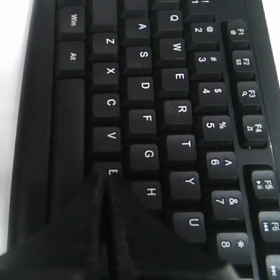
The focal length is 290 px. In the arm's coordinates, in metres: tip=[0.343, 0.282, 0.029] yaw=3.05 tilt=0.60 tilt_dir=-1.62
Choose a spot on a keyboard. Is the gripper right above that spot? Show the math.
Keyboard: pixel (142, 87)
Where the gripper would land: (104, 207)
Offset right in the image ≈ 0.019 m
Offset up in the image ≈ 0.063 m
Image right, in the arm's axes = (cos(yaw), sin(yaw)) = (cos(3.05), sin(3.05)) = (-0.996, 0.091)
Image up, in the arm's axes = (-sin(yaw), cos(yaw)) = (-0.091, -0.996)
Move = offset right × image right + offset up × image up = 0.019 × (-0.996, 0.091) + 0.063 × (-0.091, -0.996) = (-0.025, -0.061) m
Goal = tip + move = (0.343, 0.282) + (-0.025, -0.061) = (0.318, 0.221) m
Distance to move = √((-0.025)² + (-0.061)²) = 0.066 m
Lined up (within 0.02 m)? 0.066 ≥ 0.02, so no
